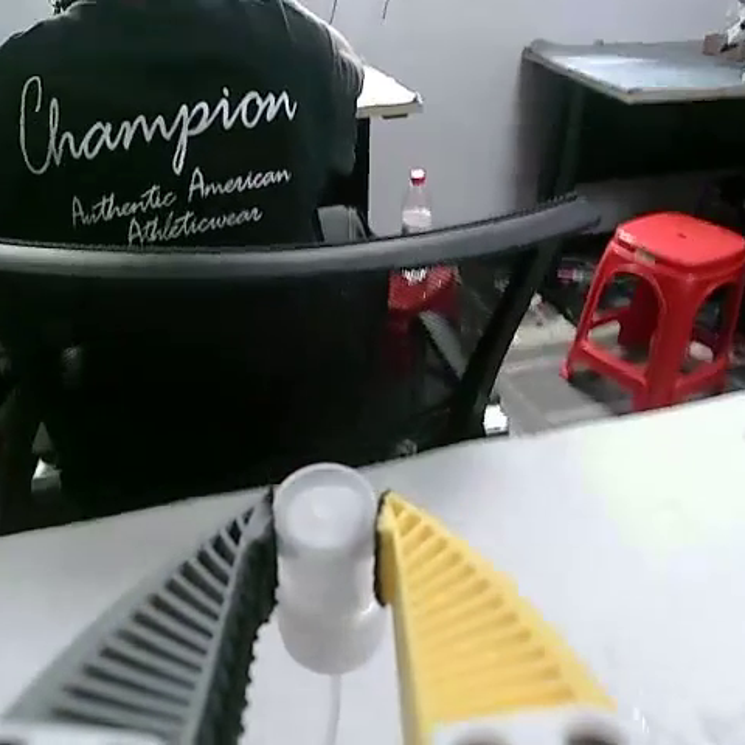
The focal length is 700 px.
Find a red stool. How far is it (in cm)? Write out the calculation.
Pixel: (663, 303)
Edge pixels: (633, 406), (693, 217)
Apparent size = sqrt((693 - 633)^2 + (406 - 217)^2) = 198 px
True size ≈ 48.3 cm
Distance from the camera = focal length * true size / apparent size = 700 * 48.3 / 198 = 170.8 cm
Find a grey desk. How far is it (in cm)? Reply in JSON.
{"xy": [624, 70], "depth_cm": 185.7}
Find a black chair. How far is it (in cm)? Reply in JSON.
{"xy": [238, 264], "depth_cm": 45.7}
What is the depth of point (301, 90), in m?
0.840
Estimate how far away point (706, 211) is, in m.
2.217
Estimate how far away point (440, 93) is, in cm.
201.0
